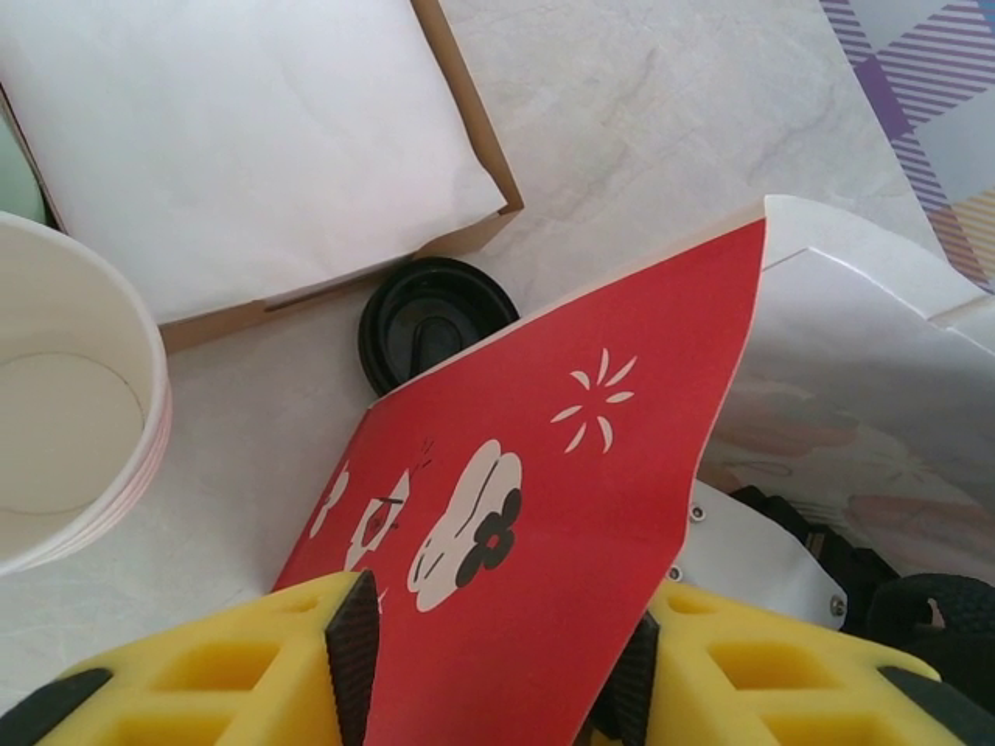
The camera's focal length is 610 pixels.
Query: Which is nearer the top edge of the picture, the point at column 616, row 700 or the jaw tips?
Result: The jaw tips.
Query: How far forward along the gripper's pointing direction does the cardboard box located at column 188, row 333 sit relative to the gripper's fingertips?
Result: 7.5 in.
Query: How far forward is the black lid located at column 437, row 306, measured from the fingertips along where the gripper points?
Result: 9.9 in.
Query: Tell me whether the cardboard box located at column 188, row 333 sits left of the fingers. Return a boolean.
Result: True
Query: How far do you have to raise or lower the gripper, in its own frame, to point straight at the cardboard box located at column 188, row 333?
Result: 1.3 in down.
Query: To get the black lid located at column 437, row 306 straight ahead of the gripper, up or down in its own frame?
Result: Down.
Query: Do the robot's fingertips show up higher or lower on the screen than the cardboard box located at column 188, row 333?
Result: Lower.
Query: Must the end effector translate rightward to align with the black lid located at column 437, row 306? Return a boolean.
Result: False
